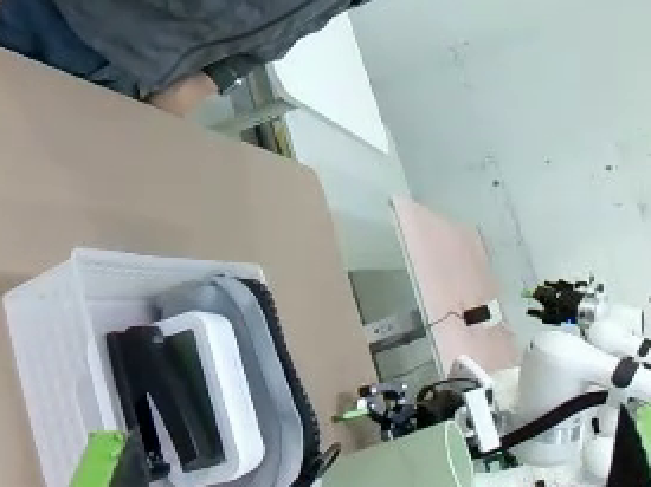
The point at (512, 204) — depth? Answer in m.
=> 4.22 m, roughly.
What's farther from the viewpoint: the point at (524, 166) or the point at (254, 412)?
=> The point at (524, 166) is the more distant one.
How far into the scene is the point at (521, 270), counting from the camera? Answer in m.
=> The depth is 4.18 m.
